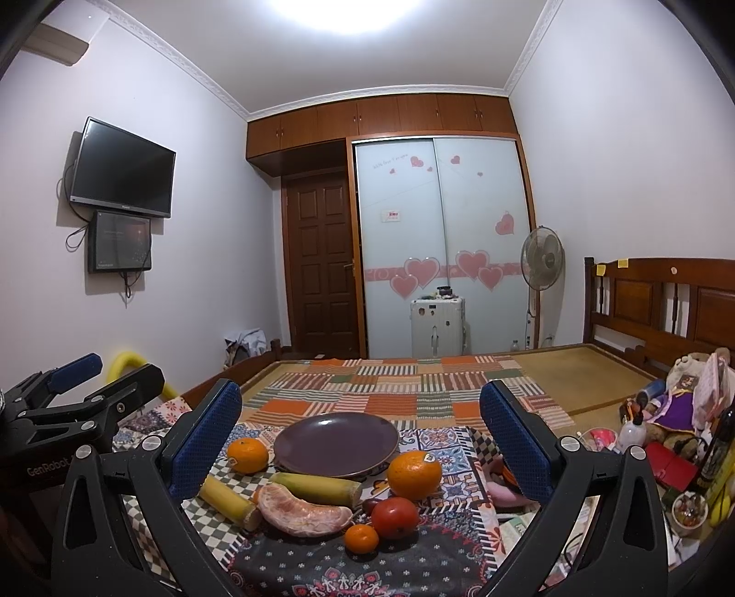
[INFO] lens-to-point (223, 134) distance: 6.3 ft
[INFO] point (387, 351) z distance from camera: 7.7 ft
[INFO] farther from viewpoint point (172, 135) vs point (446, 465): point (172, 135)
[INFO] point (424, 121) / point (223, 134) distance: 5.7 ft
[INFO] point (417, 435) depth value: 1.4 ft
